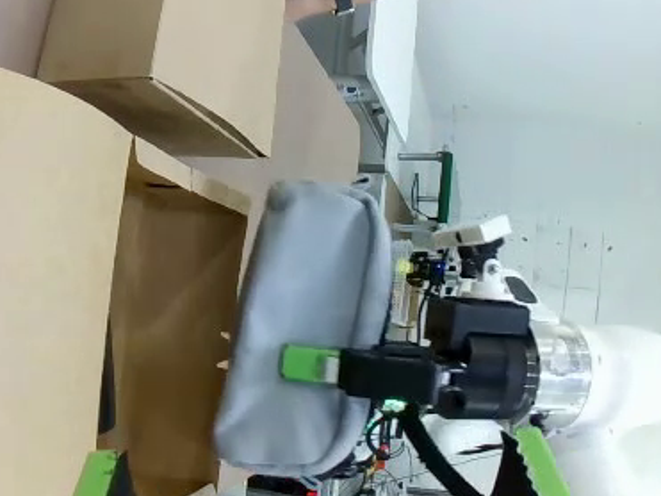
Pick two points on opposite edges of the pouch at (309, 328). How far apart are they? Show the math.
True size ~ 19.7 cm
Endpoints: (280, 475), (338, 185)
Apparent size = sqrt((338 - 280)**2 + (475 - 185)**2) = 296 px
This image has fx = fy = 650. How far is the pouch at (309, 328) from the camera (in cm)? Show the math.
Depth = focal length * true size / apparent size = 650 * 19.7 / 296 = 43.3 cm
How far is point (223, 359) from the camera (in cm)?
50.9
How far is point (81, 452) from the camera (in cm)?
31.2
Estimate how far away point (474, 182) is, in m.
3.42
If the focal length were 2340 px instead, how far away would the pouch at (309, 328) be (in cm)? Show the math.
Depth = focal length * true size / apparent size = 2340 * 19.7 / 296 = 155.7 cm
